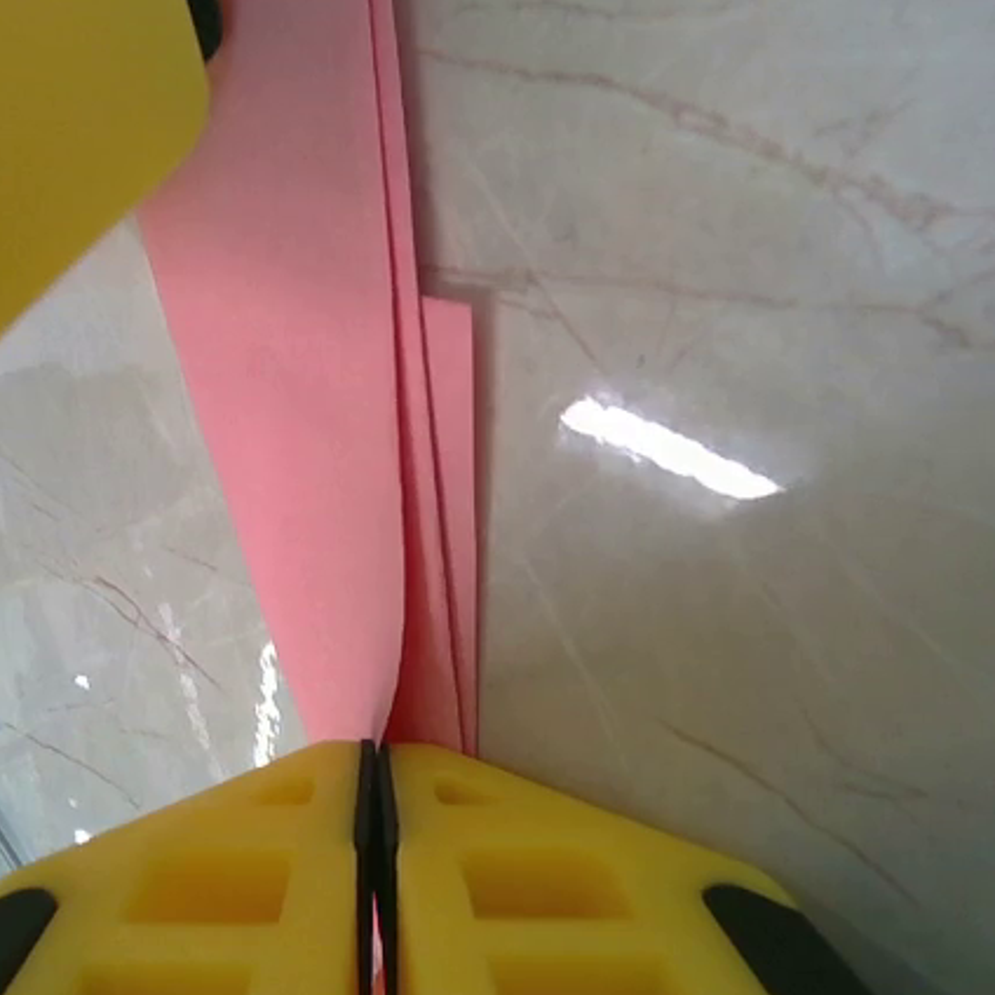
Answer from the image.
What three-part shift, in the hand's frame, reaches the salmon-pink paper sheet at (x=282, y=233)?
Left by 0.9 centimetres, up by 5.1 centimetres, forward by 2.1 centimetres
